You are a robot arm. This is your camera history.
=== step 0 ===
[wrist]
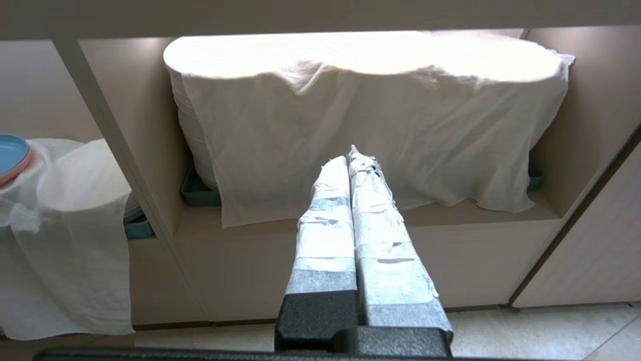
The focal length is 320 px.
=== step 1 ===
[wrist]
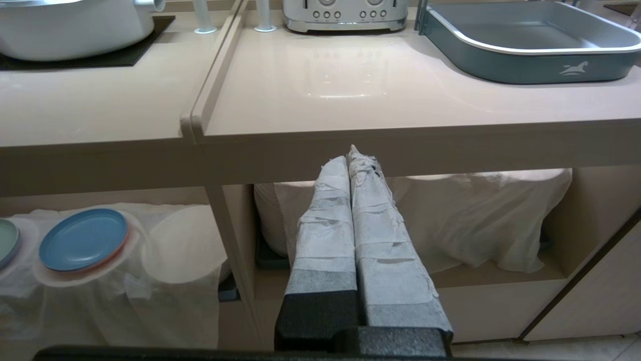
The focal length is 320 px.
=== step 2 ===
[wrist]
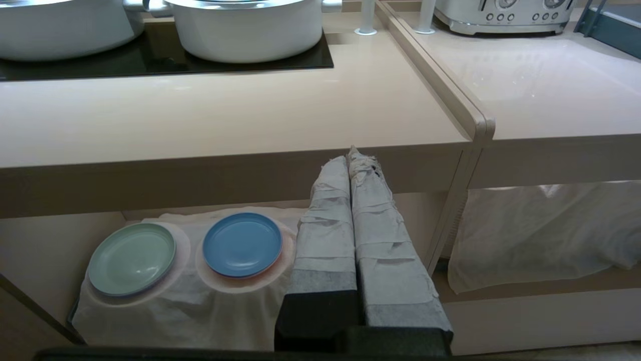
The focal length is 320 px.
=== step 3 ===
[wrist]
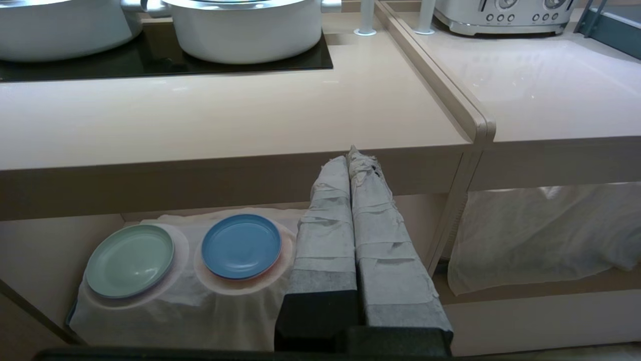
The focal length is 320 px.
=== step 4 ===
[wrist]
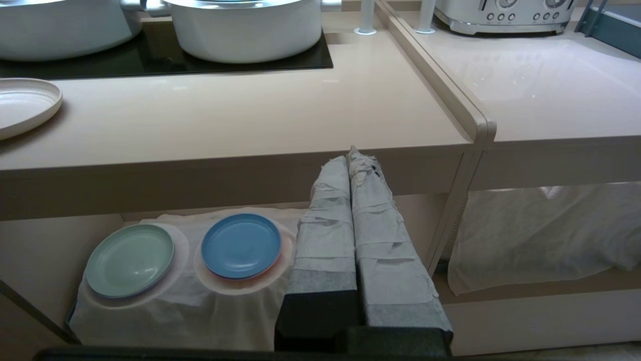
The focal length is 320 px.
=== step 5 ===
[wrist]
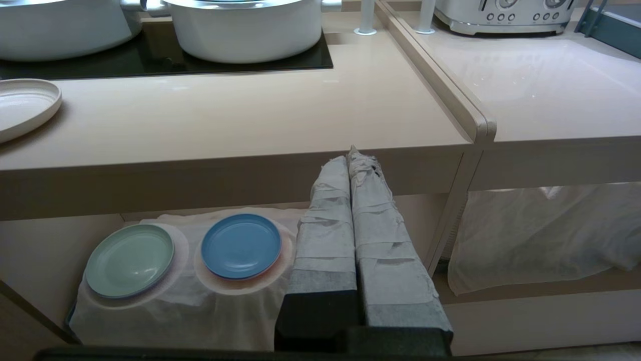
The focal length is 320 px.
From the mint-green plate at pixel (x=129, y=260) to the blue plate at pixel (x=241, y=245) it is 26.9 centimeters.
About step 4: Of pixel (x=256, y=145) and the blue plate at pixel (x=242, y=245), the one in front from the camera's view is pixel (x=256, y=145).
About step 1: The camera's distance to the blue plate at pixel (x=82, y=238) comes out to 82.3 centimeters.
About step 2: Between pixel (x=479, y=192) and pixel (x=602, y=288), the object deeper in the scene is pixel (x=602, y=288).
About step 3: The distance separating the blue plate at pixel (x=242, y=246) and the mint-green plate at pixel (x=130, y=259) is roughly 26.9 centimeters.
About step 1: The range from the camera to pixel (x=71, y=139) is 44.6 centimeters.
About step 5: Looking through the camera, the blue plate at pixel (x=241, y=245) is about 80.5 centimeters away.
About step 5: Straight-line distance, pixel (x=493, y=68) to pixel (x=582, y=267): 58.8 centimeters.
